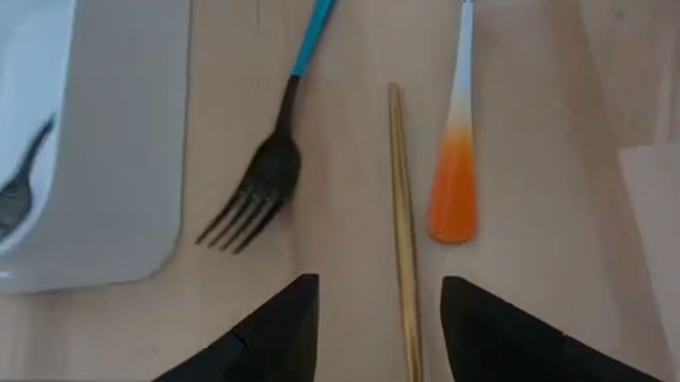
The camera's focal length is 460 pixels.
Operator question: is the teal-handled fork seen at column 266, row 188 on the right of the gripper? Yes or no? no
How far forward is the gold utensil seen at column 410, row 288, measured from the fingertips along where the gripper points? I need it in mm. ~69 millimeters
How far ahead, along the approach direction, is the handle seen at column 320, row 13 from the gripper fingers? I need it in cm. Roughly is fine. ~16 centimeters
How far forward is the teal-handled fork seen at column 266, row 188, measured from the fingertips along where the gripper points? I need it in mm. ~108 millimeters
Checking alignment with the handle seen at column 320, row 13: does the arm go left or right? left
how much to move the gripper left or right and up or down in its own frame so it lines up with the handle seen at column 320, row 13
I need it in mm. 24 millimeters left, 76 millimeters up
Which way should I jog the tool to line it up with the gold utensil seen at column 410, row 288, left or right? right
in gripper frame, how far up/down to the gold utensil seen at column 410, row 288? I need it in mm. 33 millimeters down
